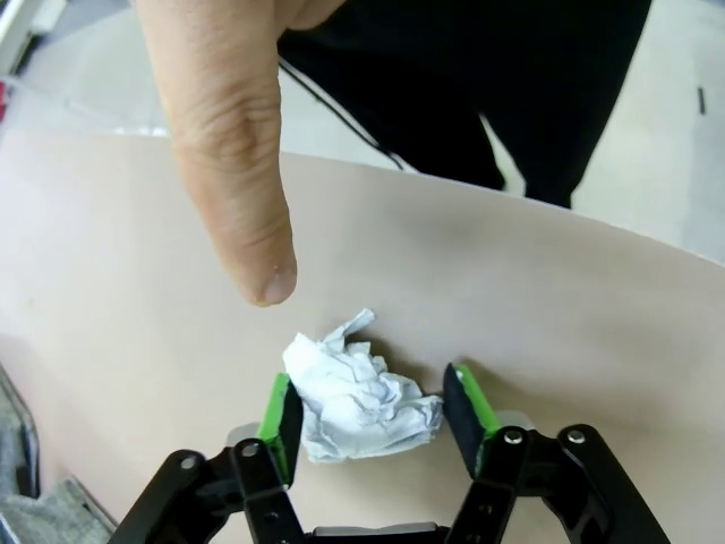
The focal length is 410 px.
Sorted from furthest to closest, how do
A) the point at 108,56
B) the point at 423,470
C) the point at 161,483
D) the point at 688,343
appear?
the point at 108,56
the point at 423,470
the point at 688,343
the point at 161,483

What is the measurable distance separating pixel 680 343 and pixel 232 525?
229mm

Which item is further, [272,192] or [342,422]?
[342,422]

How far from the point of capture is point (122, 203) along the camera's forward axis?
25.1cm

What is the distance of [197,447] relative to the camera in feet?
0.670

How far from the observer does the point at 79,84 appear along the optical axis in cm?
204.8

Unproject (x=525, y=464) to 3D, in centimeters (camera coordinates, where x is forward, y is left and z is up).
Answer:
(8.9, -4.0, -4.5)

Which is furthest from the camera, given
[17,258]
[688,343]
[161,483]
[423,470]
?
[17,258]

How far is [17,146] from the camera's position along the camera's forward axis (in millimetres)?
394

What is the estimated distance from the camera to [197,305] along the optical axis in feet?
0.691

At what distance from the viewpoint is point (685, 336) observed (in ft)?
0.385

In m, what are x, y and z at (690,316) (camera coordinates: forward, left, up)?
(0.117, -0.121, -0.013)

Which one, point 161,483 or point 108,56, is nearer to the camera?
point 161,483

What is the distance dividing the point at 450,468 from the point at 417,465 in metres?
0.014

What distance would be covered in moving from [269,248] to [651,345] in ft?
0.440

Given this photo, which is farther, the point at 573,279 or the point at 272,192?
the point at 573,279

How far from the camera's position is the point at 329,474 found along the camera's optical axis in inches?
6.73

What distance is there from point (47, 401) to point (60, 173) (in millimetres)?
211

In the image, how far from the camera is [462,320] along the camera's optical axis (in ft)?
0.506

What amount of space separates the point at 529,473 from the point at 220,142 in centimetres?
10.9

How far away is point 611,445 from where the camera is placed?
12.6cm

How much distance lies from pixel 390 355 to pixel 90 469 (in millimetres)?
269

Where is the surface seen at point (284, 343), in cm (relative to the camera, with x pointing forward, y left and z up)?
(18.6, 3.4, -2.9)
